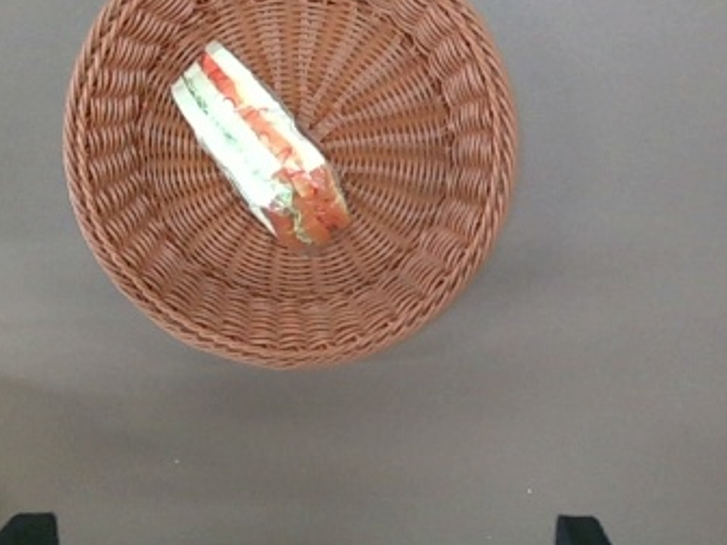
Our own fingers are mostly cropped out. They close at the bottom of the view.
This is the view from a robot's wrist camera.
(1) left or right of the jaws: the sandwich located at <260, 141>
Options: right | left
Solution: left
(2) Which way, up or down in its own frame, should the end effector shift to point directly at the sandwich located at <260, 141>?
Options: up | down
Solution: up
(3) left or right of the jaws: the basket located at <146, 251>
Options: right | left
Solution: left
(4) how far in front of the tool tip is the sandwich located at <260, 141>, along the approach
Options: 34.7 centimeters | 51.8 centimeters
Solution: 34.7 centimeters
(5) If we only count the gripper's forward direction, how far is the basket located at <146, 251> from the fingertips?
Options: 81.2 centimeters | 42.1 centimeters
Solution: 42.1 centimeters
